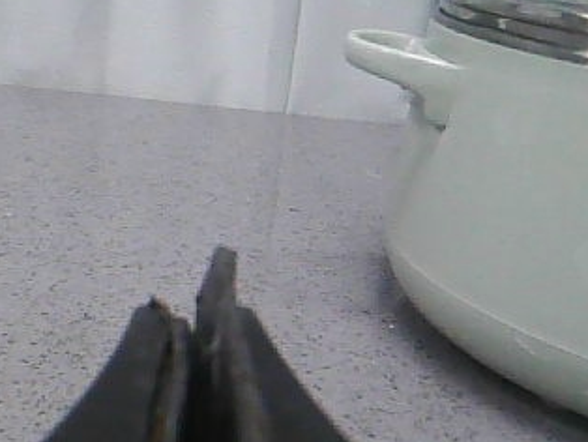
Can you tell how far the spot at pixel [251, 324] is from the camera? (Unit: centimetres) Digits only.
11.8
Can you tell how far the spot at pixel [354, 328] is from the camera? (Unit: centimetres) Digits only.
40.2
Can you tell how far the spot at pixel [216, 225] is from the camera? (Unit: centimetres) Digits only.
50.3
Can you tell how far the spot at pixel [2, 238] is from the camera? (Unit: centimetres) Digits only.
44.6
